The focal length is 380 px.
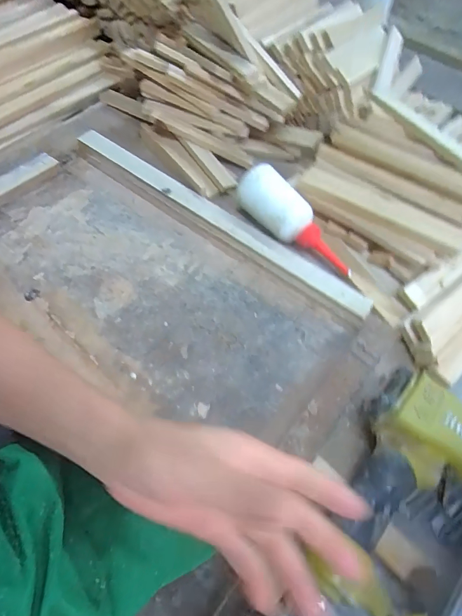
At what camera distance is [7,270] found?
17.42 inches

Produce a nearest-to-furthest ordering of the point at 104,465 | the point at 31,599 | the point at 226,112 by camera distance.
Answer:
the point at 104,465, the point at 31,599, the point at 226,112

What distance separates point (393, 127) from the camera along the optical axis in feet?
1.664

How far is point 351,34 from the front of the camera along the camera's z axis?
581mm

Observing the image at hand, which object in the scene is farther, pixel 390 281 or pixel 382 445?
pixel 390 281

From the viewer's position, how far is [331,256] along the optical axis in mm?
471

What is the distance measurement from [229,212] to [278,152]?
0.161m

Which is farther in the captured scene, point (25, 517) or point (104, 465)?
point (25, 517)

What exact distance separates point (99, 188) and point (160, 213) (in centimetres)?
9.6

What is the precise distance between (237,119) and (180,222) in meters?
0.182

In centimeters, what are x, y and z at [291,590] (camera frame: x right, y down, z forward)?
(3.4, 16.0, 21.8)

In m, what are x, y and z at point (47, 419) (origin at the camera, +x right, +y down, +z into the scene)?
(-0.117, 0.071, 0.240)

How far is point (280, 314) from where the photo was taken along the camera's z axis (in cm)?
45.1

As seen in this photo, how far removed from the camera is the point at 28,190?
50.3 centimetres

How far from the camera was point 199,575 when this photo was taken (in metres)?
0.880

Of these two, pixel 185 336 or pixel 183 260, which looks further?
pixel 183 260

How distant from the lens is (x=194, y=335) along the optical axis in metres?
0.422

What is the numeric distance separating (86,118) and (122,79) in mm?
103

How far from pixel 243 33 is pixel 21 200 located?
1.253 feet

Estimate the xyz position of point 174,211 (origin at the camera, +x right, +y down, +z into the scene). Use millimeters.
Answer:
(-76, -129, 508)

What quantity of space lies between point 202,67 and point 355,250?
13.22 inches

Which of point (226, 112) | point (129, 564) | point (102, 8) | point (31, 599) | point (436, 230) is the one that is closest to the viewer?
point (31, 599)

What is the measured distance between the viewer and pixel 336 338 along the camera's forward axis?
1.430 ft
